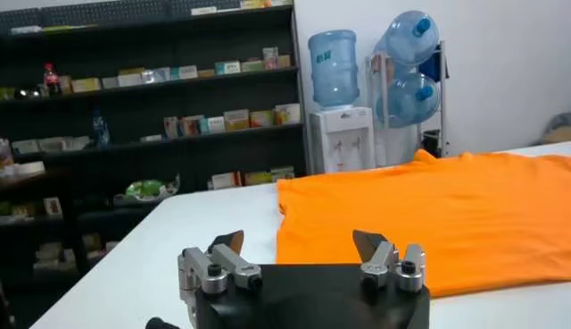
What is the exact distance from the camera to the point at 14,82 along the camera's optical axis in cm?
174.9

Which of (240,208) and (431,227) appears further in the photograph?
(240,208)

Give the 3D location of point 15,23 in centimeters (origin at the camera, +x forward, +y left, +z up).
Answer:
(167.7, 156.9, 82.2)

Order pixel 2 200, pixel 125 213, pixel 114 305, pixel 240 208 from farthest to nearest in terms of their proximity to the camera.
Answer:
pixel 2 200, pixel 125 213, pixel 240 208, pixel 114 305

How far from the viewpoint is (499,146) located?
2.08 metres

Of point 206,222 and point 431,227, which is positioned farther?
point 206,222

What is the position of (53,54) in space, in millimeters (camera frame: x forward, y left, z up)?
(1730, 1403, 667)

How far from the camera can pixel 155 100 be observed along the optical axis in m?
1.82

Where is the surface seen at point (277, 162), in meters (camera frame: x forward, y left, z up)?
(1.954, 0.075, 0.032)

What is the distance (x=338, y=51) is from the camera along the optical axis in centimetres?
155.9

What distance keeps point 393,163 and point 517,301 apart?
1.91m

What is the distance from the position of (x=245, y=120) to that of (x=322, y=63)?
1.849 feet

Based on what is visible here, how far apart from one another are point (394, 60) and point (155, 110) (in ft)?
4.76

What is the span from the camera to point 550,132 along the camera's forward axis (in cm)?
205.3

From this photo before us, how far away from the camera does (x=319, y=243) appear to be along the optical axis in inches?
14.69

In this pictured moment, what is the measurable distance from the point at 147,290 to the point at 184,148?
167.0 centimetres

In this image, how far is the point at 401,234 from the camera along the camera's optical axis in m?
0.37

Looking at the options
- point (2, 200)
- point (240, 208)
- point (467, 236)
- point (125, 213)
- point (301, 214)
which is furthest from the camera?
point (2, 200)

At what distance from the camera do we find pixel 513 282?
10.23 inches

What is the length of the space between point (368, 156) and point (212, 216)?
128.2 centimetres

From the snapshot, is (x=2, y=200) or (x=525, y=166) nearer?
(x=525, y=166)

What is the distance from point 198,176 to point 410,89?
1.39m

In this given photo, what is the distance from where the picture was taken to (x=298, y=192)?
57.5cm
